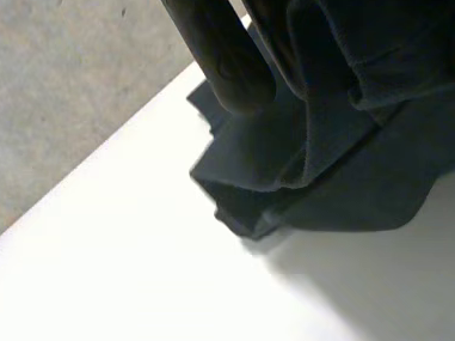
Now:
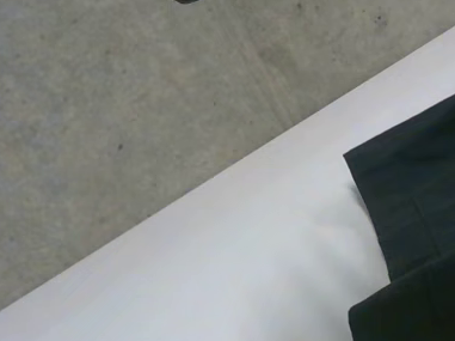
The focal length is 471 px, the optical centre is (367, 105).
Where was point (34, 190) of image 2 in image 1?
[49, 69]
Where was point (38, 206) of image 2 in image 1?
[58, 84]
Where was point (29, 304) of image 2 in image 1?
[81, 174]
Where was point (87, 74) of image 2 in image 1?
out of view
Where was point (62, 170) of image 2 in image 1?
[71, 44]
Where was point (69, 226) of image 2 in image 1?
[96, 100]
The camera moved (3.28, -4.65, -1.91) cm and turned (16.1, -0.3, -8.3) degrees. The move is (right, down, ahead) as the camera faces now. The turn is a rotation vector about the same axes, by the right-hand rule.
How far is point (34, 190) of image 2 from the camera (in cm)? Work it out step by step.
Match in image 1: (49, 69)
Lens distortion: too large to triangulate
Estimated depth ≈ 56.8 cm
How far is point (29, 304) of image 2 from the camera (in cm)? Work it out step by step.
Match in image 1: (81, 174)
Lens distortion: too large to triangulate
Estimated depth ≈ 53.2 cm
